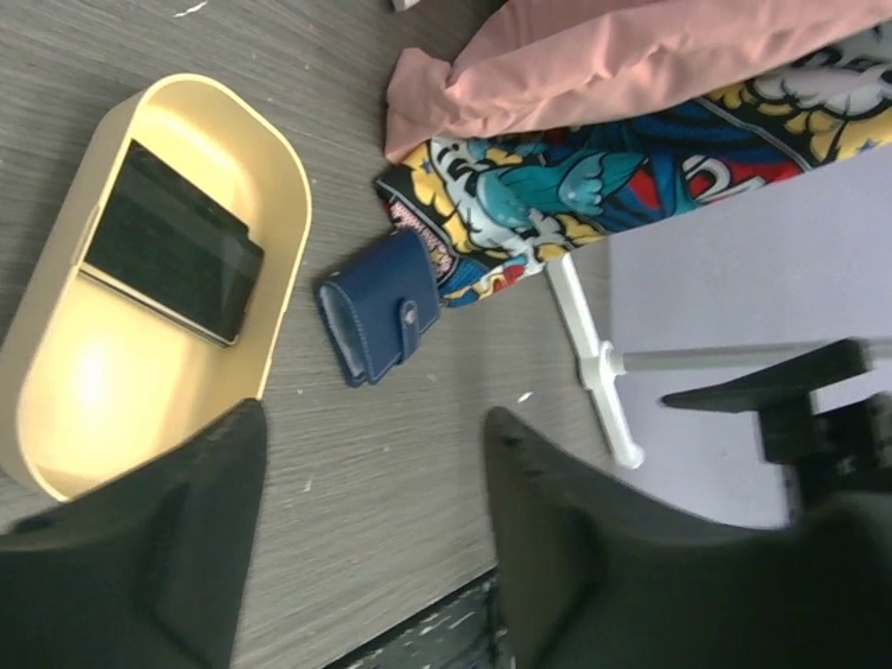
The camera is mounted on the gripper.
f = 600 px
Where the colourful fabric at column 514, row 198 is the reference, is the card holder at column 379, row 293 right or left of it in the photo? left
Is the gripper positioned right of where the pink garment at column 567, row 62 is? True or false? False
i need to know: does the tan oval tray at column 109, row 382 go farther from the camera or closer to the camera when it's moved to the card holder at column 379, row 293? farther
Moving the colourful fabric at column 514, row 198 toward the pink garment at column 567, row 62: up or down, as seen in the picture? up
